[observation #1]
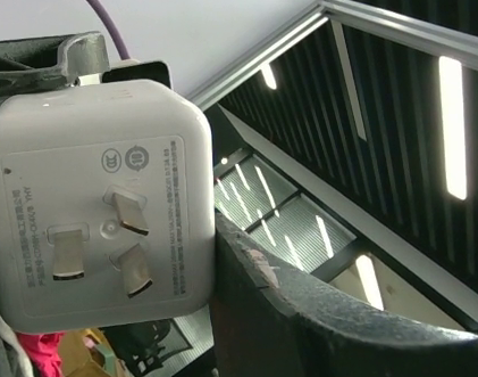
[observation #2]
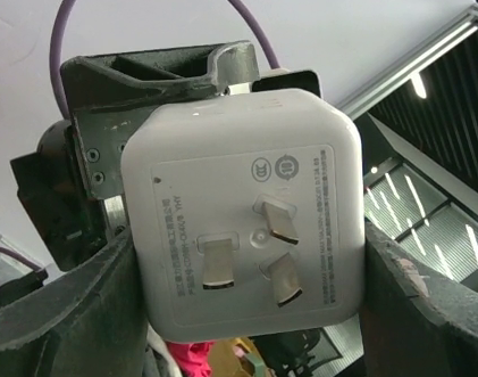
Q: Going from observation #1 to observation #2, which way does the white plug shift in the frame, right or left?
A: right
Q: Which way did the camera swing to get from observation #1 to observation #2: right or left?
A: left
